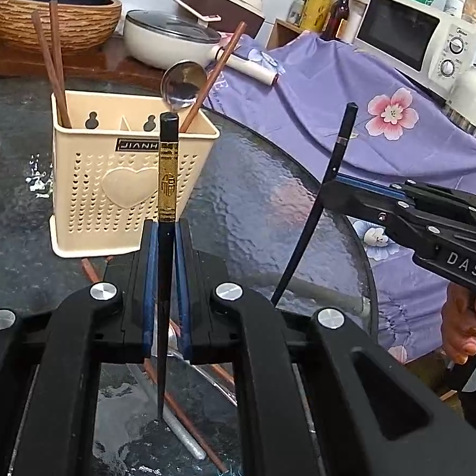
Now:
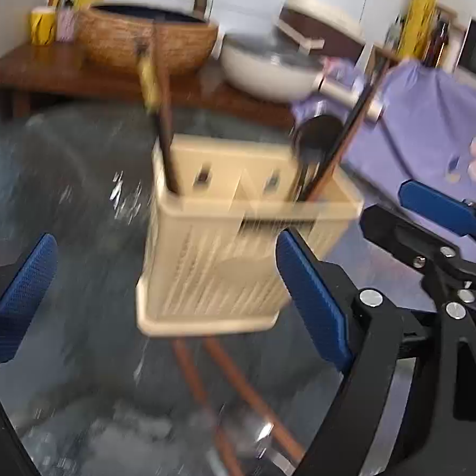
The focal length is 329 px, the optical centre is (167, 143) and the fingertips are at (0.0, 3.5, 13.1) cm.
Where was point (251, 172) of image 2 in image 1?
[133, 111]
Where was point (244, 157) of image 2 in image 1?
[126, 97]
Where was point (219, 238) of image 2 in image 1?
[102, 153]
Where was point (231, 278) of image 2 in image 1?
[120, 194]
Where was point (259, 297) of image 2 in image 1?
[146, 216]
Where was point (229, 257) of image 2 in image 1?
[113, 169]
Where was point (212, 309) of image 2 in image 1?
[110, 229]
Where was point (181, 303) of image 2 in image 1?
[83, 221]
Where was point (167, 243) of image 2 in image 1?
[63, 159]
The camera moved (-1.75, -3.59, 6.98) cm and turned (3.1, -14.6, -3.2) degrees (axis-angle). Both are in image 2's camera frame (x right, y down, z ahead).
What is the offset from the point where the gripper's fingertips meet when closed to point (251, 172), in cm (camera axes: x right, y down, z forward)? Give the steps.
Same point in image 1: (133, 111)
Lens distortion: small
Without the rotation = (133, 111) rotated by (-3.1, 14.6, 3.2) degrees = (219, 129)
Parallax in y = 129 - 172 = -43 px
Pixels from centre = 129 - 143 = -14 px
Depth = (focal length × move down - pixels from centre × move ahead) / parallax = (329 × (-3.59) - (-14) × 6.98) / (-43) = (-1181.11 - (-97.72)) / (-43) = -1083.39 / (-43) = 25.2 cm
Right of the camera ≈ 6.6 cm
Down from the camera ≈ 2.3 cm
From the fingertips = (right, down, depth) - fingertips = (6.6, 2.3, 25.2) - (0.0, 3.5, 13.1) = (6.6, -1.2, 12.1) cm
If I closed now, would that point be between the fingertips? no
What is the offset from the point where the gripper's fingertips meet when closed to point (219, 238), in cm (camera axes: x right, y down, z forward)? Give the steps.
Same point in image 1: (102, 153)
Lens distortion: small
Without the rotation = (102, 153) rotated by (-3.1, 14.6, 3.2) degrees = (186, 169)
Parallax in y = 169 - 238 = -69 px
Pixels from centre = 169 - 143 = 26 px
Depth = (focal length × move down - pixels from centre × move ahead) / parallax = (329 × (-3.59) - 26 × 6.98) / (-69) = (-1181.11 - 181.48) / (-69) = -1362.59 / (-69) = 19.7 cm
Right of the camera ≈ 3.2 cm
Down from the camera ≈ 5.9 cm
From the fingertips = (right, down, depth) - fingertips = (3.2, 5.9, 19.7) - (0.0, 3.5, 13.1) = (3.2, 2.4, 6.6) cm
If I closed now, would that point be between the fingertips? no
